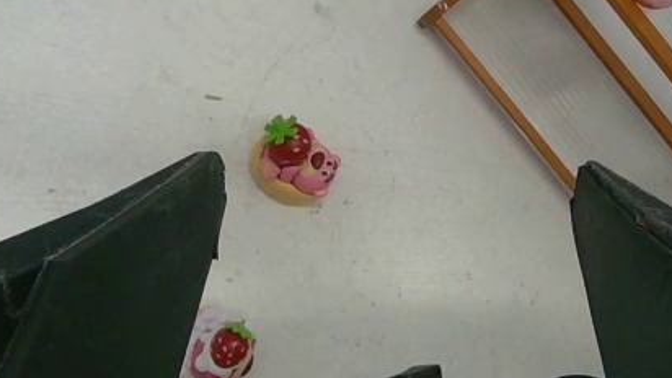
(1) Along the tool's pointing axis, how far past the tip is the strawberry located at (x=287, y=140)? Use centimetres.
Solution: Approx. 17.1 centimetres
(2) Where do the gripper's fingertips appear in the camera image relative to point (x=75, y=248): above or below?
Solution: Above
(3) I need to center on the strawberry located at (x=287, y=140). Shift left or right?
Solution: Left
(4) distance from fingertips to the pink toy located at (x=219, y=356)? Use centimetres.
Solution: Approx. 25.9 centimetres
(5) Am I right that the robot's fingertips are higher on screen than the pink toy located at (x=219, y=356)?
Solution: Yes
